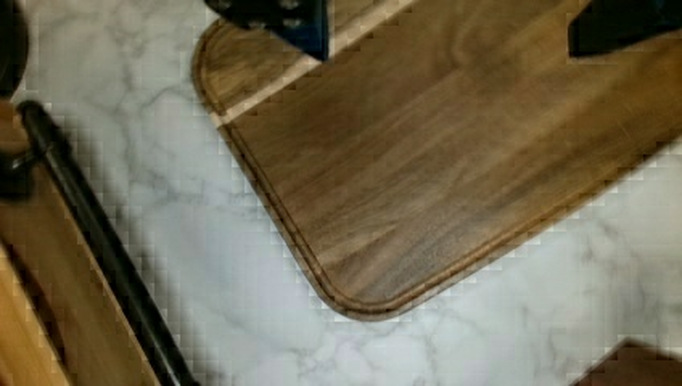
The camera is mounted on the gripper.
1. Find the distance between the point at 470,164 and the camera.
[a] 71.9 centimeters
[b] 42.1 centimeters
[b]
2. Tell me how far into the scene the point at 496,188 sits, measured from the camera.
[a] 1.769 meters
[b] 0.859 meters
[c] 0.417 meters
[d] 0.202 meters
[c]
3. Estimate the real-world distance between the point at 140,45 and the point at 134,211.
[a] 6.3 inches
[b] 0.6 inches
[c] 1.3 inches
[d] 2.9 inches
[a]
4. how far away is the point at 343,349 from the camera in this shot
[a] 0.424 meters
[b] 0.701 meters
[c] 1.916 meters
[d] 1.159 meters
[a]
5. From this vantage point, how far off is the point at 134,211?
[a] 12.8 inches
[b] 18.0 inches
[b]
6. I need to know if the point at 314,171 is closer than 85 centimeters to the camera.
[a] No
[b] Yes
[b]
